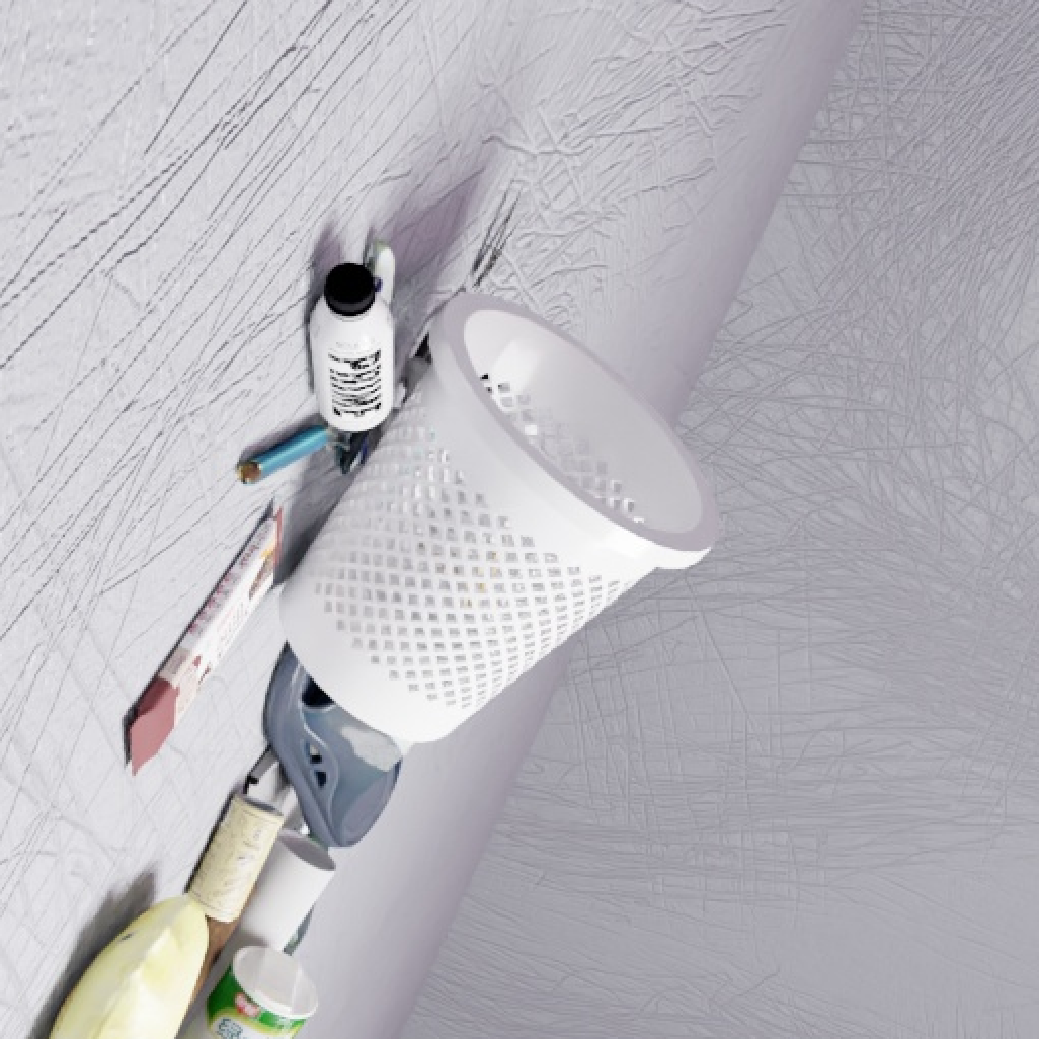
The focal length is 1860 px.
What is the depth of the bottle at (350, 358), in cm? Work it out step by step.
Opposite edges: (347, 262), (360, 432)
Physical size parallel to the image plane ≈ 8.5 cm
Size in the image = √((360 - 347)² + (432 - 262)²) = 170 px
Depth = focal length · physical size / size in the image = 1860 · 8.5 / 170 = 93.0 cm
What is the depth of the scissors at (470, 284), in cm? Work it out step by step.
Opposite edges: (518, 204), (402, 386)
Physical size parallel to the image plane ≈ 13.7 cm
Size in the image = √((518 - 402)² + (386 - 204)²) = 216 px
Depth = focal length · physical size / size in the image = 1860 · 13.7 / 216 = 118.0 cm
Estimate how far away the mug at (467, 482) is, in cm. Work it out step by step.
Opposite edges: (386, 504), (536, 504)
Physical size parallel to the image plane ≈ 10.6 cm
Size in the image = 536 - 386 = 150 px
Depth = focal length · physical size / size in the image = 1860 · 10.6 / 150 = 131.4 cm
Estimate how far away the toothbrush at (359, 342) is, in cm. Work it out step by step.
Opposite edges: (349, 261), (353, 472)
Physical size parallel to the image plane ≈ 11.4 cm
Size in the image = √((353 - 349)² + (472 - 261)²) = 211 px
Depth = focal length · physical size / size in the image = 1860 · 11.4 / 211 = 100.5 cm
